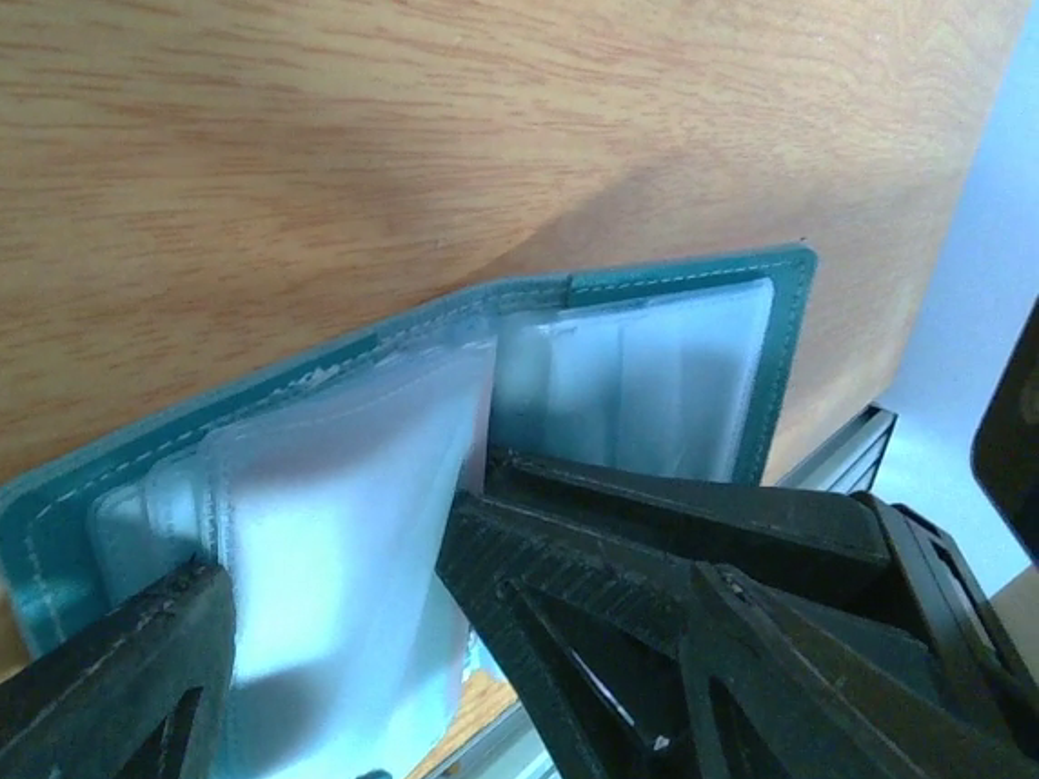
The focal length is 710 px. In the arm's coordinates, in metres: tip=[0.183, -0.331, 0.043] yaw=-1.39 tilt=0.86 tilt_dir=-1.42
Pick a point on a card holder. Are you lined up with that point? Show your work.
Card holder: at (309, 474)
Going straight down, the gripper lands at: (346, 526)
Offset right in the picture: about -0.005 m
Offset up in the picture: about 0.012 m
Picture right, in the arm's axes = (cos(yaw), sin(yaw)) = (cos(-1.39), sin(-1.39)) = (0.180, -0.984)
Picture up, in the arm's axes = (-sin(yaw), cos(yaw)) = (0.984, 0.180)
Move = offset right * picture right + offset up * picture up = -0.005 * (0.180, -0.984) + 0.012 * (0.984, 0.180) = (0.011, 0.007) m
New position = tip + move = (0.183, -0.331) + (0.011, 0.007) = (0.194, -0.324) m
Length of the move = sqrt(0.011^2 + 0.007^2) = 0.013 m
Lined up (within 0.02 m)? 0.013 < 0.02, so yes
